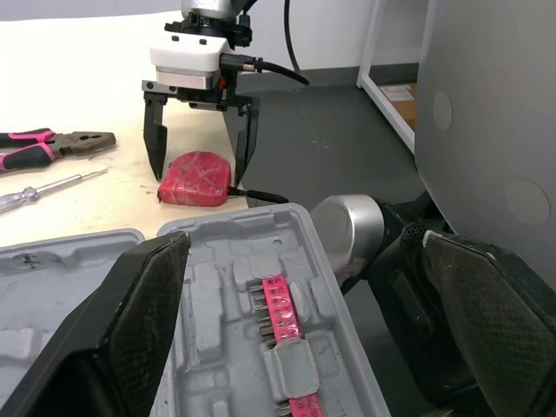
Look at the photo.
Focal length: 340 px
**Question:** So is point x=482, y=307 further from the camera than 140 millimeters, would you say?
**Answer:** no

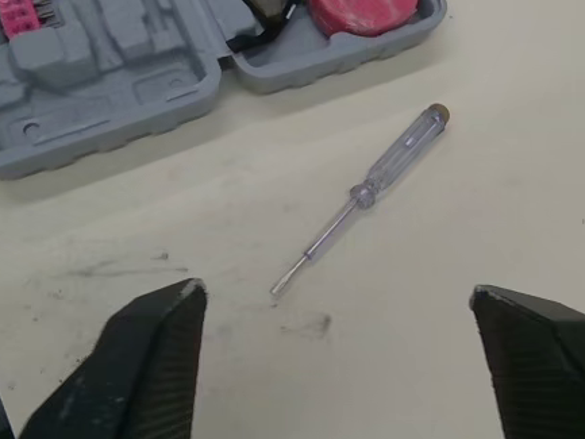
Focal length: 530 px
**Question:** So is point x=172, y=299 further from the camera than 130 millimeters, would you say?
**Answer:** no

